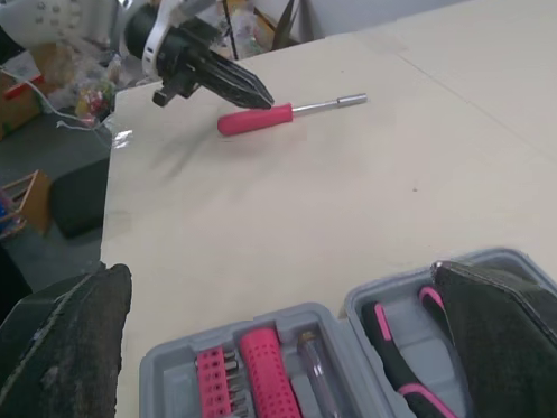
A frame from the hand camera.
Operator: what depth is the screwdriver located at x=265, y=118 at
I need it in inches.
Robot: 19.5
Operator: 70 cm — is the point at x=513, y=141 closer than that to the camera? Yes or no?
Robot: Yes.
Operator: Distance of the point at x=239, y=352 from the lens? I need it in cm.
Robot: 26.1
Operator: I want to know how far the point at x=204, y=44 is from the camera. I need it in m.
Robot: 0.388
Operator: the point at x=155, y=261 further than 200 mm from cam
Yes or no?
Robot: Yes.
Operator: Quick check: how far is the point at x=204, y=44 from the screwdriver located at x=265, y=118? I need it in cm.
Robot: 12.6
